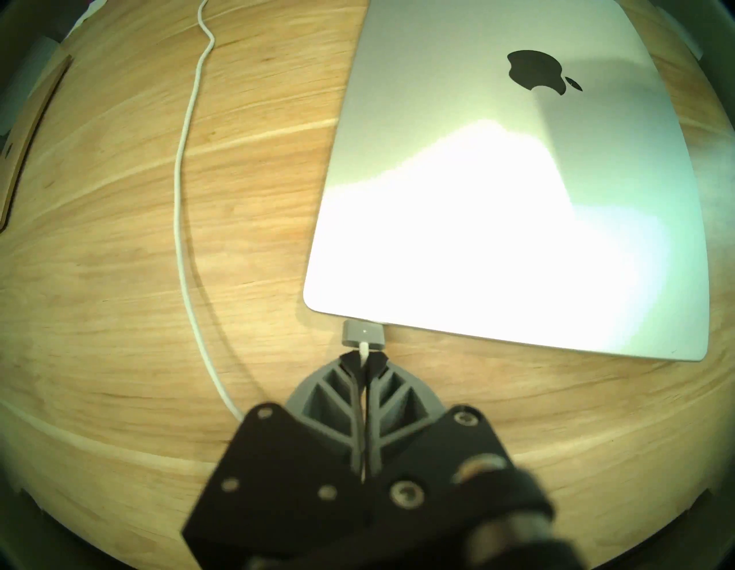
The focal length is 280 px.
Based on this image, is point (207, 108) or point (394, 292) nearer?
point (394, 292)

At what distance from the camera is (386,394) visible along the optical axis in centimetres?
9.6

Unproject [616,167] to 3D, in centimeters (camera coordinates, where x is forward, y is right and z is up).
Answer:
(12.4, 13.4, 6.1)

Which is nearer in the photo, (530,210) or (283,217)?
(530,210)

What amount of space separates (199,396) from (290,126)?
171mm

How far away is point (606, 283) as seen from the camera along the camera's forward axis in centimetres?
11.9

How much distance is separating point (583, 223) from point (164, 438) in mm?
258

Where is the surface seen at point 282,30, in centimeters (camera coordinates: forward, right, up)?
(18.7, -6.5, 19.8)

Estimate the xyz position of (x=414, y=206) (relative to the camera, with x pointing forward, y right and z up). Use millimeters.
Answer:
(133, 24, 37)

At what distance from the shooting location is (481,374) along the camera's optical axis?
0.432 ft

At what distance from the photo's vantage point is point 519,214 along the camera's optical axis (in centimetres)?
12.8

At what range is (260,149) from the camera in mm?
168

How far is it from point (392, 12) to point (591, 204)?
173 millimetres

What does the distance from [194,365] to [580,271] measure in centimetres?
20.8

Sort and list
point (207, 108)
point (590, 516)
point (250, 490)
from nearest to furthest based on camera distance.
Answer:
point (250, 490) → point (590, 516) → point (207, 108)

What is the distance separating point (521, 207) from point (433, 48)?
0.366ft

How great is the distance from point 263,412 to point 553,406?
5.24 inches

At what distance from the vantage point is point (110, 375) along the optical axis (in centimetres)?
15.6

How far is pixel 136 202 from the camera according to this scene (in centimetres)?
17.5

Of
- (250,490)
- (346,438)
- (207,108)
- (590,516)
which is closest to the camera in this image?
(250,490)

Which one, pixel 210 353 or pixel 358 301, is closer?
pixel 358 301

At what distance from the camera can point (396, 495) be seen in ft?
0.170

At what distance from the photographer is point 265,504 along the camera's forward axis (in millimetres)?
50
